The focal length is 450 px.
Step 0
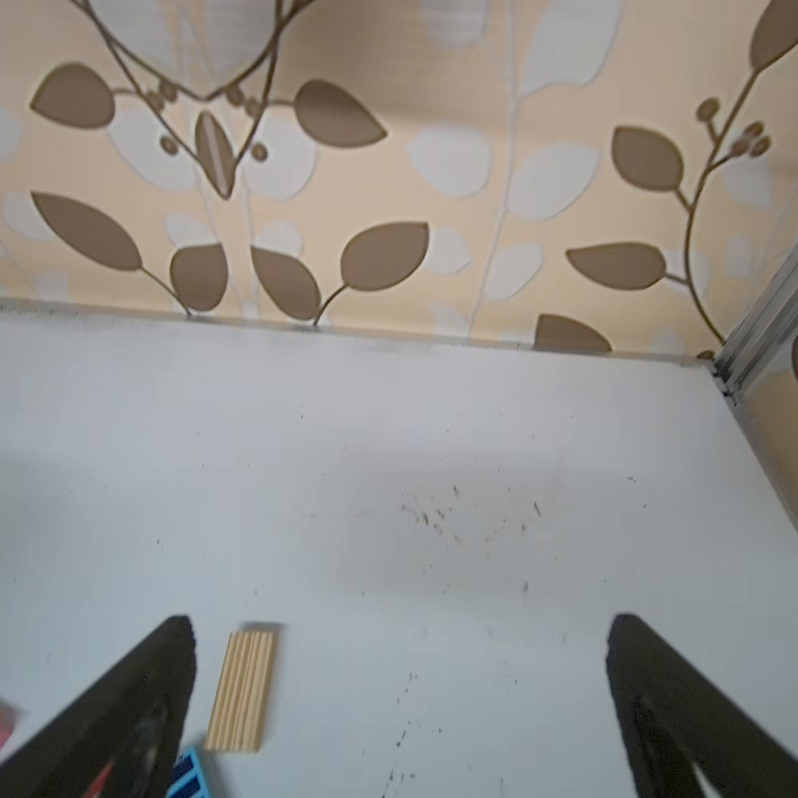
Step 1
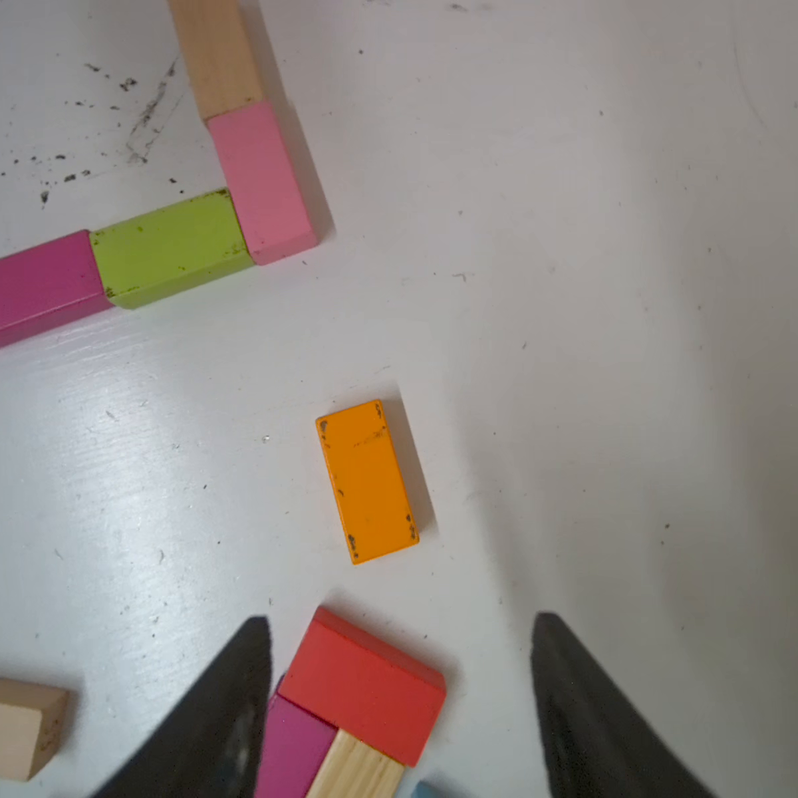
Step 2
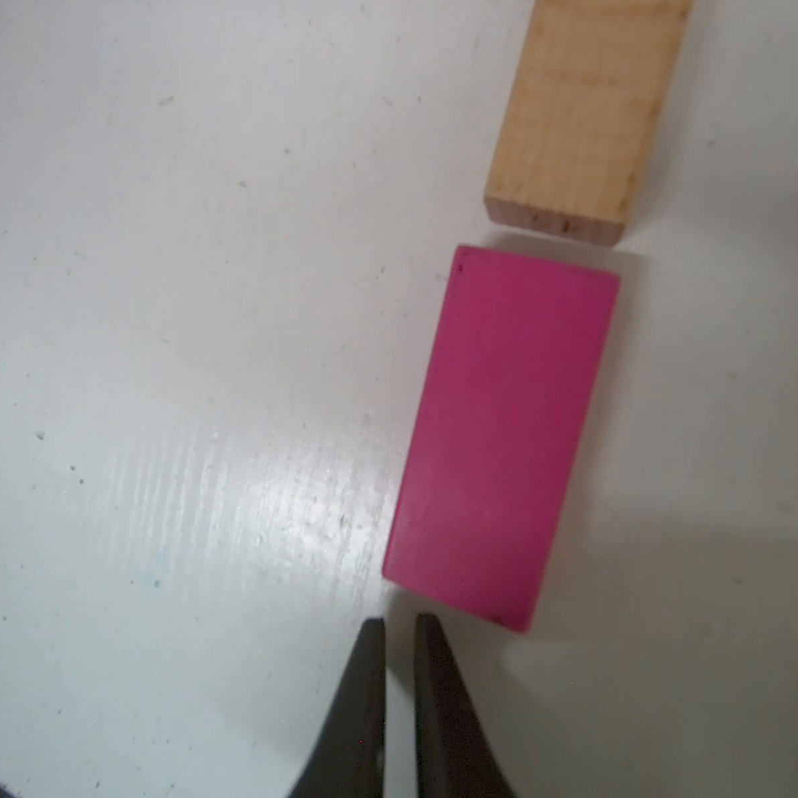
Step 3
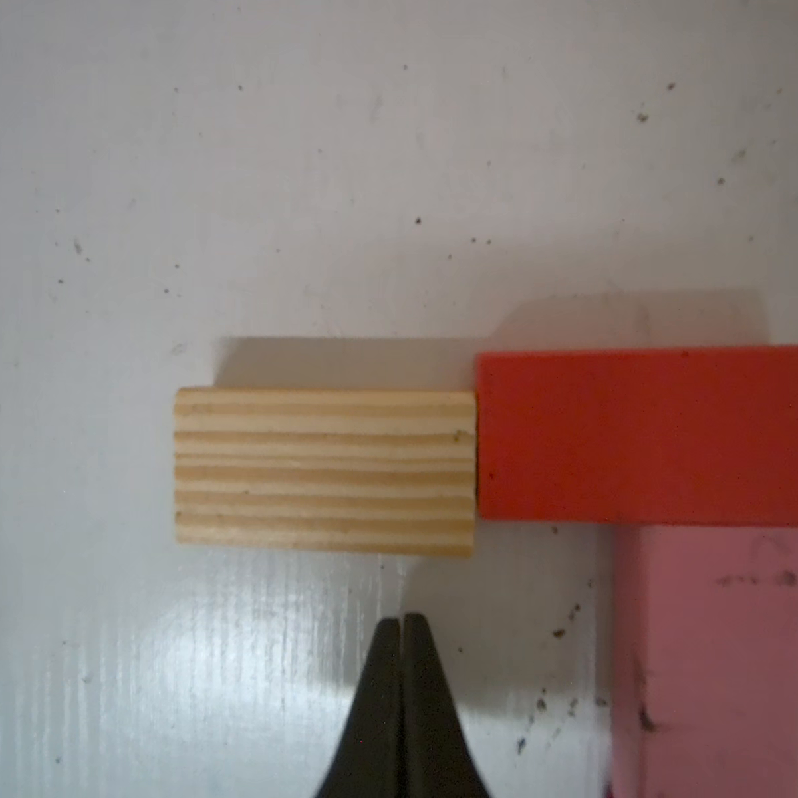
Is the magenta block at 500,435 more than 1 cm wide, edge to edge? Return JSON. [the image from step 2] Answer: {"answer": true}
